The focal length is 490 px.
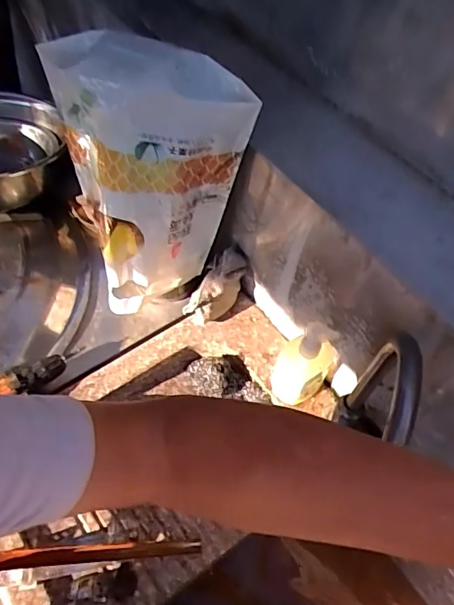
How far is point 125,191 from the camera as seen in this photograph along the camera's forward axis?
23.46 inches

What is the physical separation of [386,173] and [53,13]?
743 mm

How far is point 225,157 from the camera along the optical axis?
1.910ft

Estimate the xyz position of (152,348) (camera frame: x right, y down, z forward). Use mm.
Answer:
(-118, 74, 783)

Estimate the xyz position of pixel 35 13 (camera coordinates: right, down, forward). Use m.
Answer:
(-0.395, -0.598, 1.009)

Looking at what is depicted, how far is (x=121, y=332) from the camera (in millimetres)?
807

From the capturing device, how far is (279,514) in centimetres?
27.2

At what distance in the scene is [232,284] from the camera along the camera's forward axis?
2.649 feet

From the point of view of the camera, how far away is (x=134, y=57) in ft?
1.684

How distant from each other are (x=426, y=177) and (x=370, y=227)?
8.2 centimetres

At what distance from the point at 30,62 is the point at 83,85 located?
79.7 centimetres

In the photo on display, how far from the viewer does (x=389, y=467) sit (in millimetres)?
251

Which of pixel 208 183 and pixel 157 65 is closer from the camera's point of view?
pixel 157 65

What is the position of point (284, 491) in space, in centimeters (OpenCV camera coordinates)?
(3.1, 10.2, 26.5)

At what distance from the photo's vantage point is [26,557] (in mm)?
599

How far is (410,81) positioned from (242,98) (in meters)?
0.194

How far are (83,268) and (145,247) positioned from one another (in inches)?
9.66

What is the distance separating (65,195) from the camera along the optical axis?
872 mm

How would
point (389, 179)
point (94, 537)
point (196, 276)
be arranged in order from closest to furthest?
point (389, 179) → point (94, 537) → point (196, 276)

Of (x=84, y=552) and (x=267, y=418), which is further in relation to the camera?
(x=84, y=552)

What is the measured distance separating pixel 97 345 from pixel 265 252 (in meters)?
0.311

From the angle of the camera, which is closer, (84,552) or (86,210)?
(84,552)

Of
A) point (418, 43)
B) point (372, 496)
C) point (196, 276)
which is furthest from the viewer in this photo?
point (196, 276)
